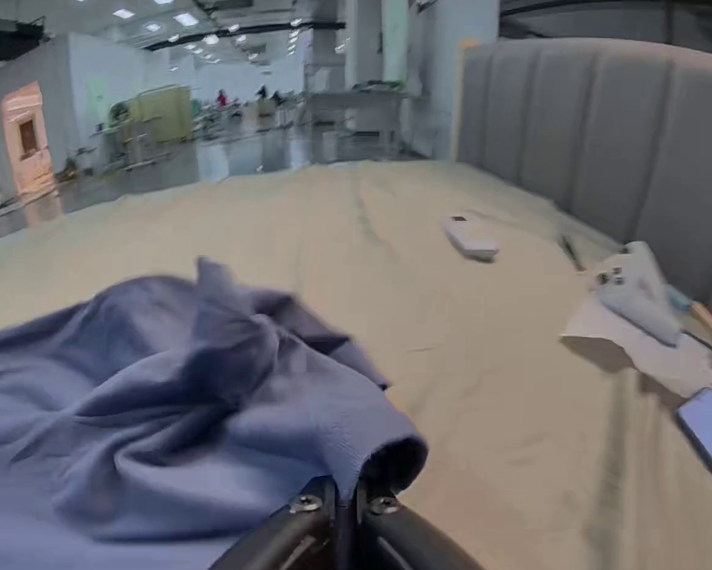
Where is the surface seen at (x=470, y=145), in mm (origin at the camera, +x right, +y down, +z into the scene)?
(285, -358, 812)

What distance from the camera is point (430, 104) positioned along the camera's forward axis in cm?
298.5

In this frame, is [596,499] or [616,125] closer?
[596,499]

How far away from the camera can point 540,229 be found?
51.6cm

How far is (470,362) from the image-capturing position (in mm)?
258

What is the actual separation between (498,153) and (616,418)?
664mm

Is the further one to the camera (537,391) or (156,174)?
(156,174)

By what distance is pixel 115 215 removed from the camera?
63.5 cm

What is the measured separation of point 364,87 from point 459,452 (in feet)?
11.890

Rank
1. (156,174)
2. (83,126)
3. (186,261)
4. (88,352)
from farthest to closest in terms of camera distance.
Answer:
1. (83,126)
2. (156,174)
3. (186,261)
4. (88,352)

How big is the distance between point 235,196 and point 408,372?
0.568m

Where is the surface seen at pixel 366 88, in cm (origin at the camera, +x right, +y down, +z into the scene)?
(11.4, -197.8, 316.2)

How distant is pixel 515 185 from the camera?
0.682 m

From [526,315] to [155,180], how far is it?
4.210 metres

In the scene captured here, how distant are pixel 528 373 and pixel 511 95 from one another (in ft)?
2.117

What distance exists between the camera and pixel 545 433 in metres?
0.196

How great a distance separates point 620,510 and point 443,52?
10.809ft

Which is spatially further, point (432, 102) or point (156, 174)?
point (156, 174)

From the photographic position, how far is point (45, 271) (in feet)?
1.352

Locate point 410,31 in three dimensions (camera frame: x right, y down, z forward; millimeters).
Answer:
(586, -2739, 3103)

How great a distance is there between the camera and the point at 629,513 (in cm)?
13.7

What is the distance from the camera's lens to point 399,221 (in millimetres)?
522

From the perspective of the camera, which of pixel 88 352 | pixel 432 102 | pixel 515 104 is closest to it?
pixel 88 352
